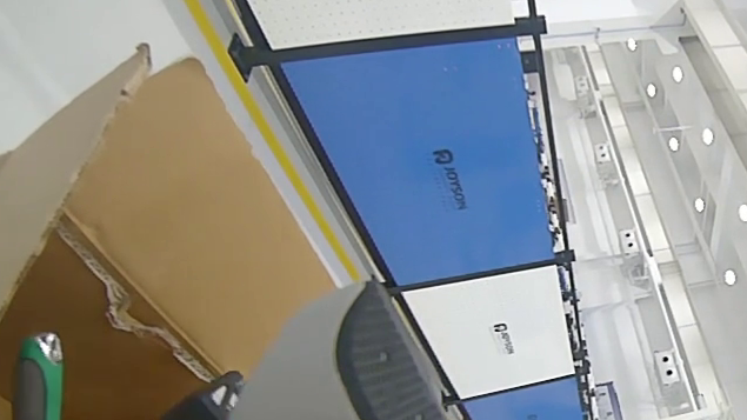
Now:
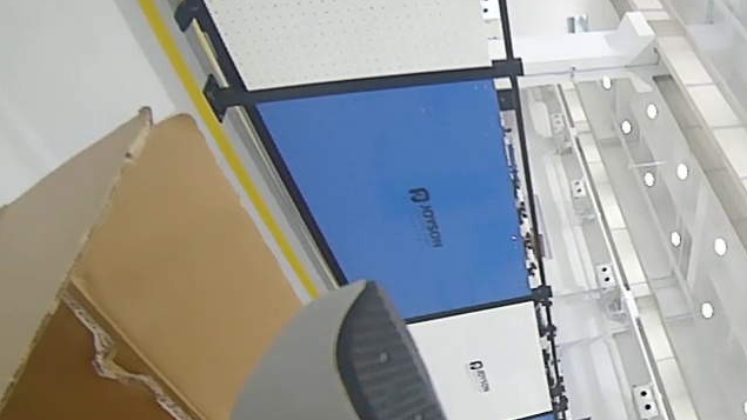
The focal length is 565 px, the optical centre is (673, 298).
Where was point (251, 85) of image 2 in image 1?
[275, 44]
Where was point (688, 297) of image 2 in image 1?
[711, 263]
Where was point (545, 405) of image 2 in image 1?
[567, 368]
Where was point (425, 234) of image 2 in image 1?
[448, 197]
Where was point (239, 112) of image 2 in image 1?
[264, 71]
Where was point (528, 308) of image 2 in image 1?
[551, 272]
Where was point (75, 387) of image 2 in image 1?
[92, 339]
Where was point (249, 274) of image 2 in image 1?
[264, 227]
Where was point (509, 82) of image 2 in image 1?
[533, 43]
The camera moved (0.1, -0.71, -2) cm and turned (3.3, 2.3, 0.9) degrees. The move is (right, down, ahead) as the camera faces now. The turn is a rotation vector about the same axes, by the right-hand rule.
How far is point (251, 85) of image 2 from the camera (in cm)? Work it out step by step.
Match in image 1: (275, 44)
Lens distortion: too large to triangulate
Estimated depth ≈ 208.8 cm
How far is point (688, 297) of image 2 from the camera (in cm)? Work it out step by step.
Match in image 1: (711, 263)
Lens distortion: small
With the camera's turn undone = (711, 263) rotated by (-3.3, -2.3, -0.9) degrees = (688, 295)
Disparity in y = 295 − 297 = -2 px, too small to triangulate
Estimated depth ≈ 893.8 cm
